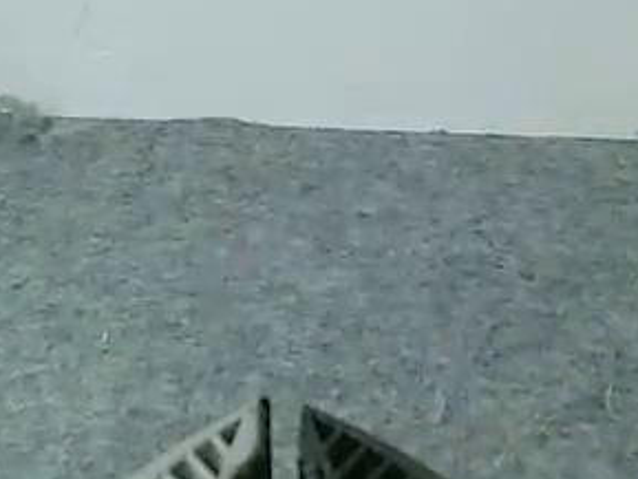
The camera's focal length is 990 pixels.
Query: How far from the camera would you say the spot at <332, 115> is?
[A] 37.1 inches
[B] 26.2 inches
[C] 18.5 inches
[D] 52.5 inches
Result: [C] 18.5 inches
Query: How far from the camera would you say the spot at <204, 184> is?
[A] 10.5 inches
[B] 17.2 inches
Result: [B] 17.2 inches
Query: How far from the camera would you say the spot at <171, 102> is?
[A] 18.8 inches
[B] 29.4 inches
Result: [A] 18.8 inches
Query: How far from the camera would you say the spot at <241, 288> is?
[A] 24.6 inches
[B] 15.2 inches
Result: [B] 15.2 inches
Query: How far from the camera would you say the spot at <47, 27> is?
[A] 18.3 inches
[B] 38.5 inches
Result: [A] 18.3 inches
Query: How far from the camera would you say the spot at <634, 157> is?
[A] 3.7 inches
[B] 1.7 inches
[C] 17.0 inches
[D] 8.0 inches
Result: [C] 17.0 inches
